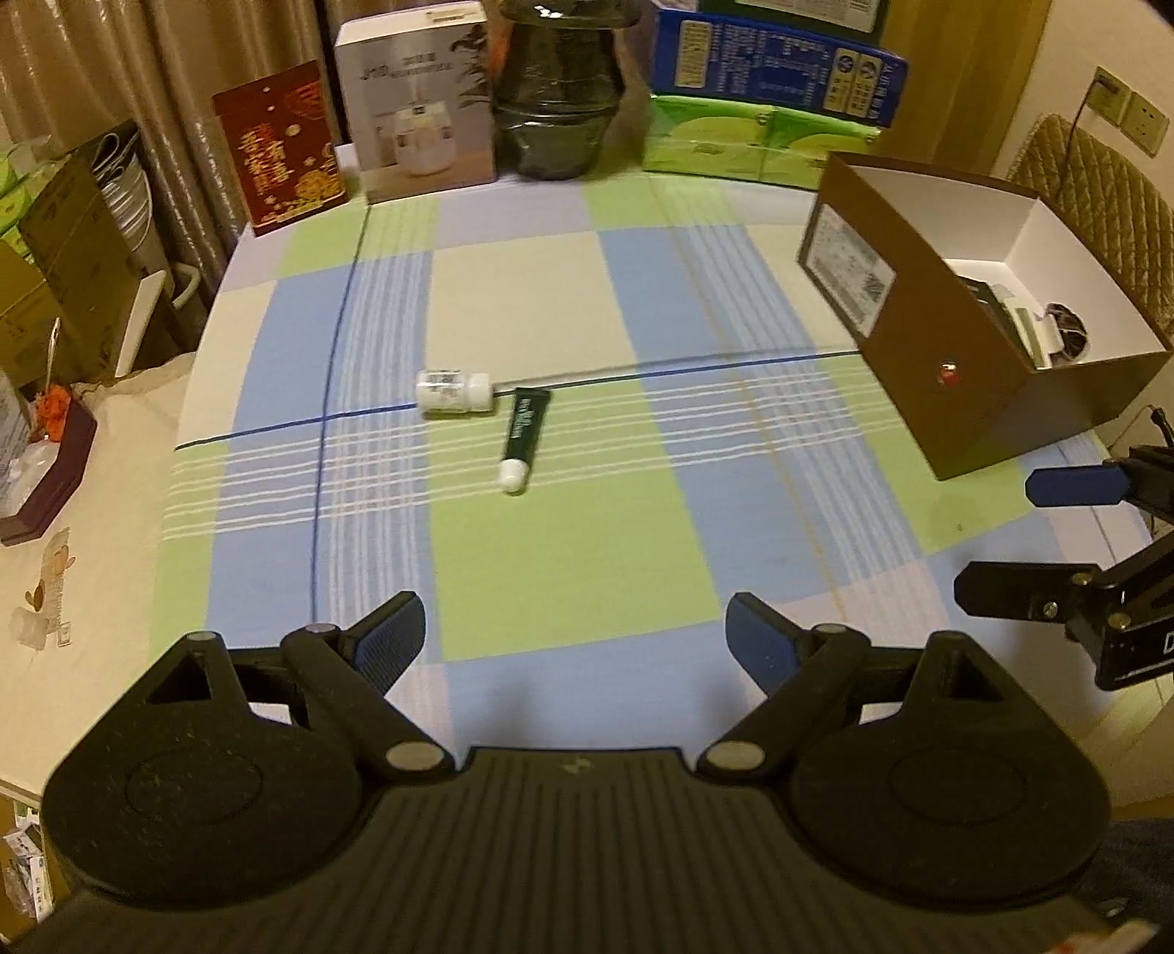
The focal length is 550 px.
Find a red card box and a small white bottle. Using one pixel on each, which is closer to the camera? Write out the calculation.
Red card box: at (283, 147), depth ≈ 38.9 cm
Small white bottle: at (453, 390), depth ≈ 32.9 cm
Compare the depths: 32.9 < 38.9
Closer to the camera: small white bottle
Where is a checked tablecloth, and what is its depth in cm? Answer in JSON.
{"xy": [574, 558], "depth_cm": 29.3}
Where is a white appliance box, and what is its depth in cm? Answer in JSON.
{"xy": [419, 103], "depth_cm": 40.2}
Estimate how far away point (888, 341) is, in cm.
34.9
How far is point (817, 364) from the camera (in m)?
0.38
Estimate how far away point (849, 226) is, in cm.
35.5
